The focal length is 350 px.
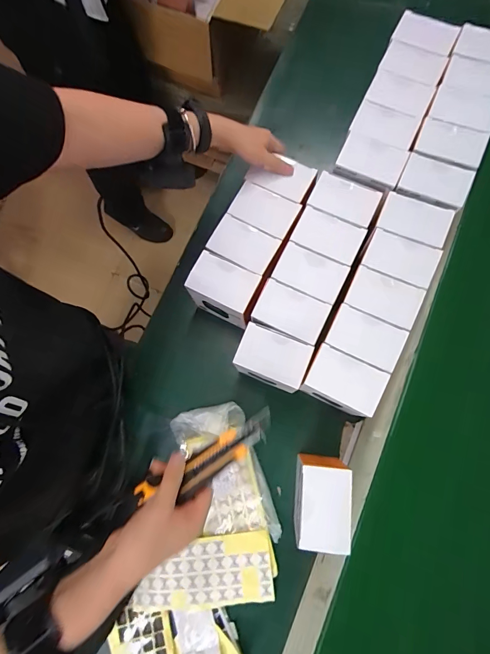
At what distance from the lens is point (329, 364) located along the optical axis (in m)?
0.479

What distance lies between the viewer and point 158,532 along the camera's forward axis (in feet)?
1.048

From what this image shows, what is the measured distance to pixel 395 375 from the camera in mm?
579

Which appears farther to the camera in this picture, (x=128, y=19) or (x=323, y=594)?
(x=128, y=19)

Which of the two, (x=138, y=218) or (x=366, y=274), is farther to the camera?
(x=138, y=218)

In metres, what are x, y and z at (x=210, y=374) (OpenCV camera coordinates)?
(-0.059, 0.082, 0.605)

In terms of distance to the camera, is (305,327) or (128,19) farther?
(128,19)

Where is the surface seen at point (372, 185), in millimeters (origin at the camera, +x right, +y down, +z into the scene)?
(198, -219, 546)

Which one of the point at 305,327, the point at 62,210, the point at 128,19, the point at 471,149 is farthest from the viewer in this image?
the point at 62,210

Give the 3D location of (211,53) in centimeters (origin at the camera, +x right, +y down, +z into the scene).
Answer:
(-9.4, -78.0, 100.5)

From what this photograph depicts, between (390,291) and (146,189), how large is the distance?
3.782 feet

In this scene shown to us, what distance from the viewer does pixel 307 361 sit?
0.482 metres

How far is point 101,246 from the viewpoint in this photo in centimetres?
146.0

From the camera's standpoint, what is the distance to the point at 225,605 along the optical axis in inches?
20.22

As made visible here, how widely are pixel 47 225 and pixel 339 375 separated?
4.574ft

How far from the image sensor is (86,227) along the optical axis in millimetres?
1425

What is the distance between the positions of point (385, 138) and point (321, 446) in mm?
504

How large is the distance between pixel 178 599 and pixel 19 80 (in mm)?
666

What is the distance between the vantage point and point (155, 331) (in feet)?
1.986

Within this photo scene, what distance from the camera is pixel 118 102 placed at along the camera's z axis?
1.309 ft

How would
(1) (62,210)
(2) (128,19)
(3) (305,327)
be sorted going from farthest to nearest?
(1) (62,210), (2) (128,19), (3) (305,327)

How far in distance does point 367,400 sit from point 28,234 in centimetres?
146.6

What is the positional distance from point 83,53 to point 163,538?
3.158 feet
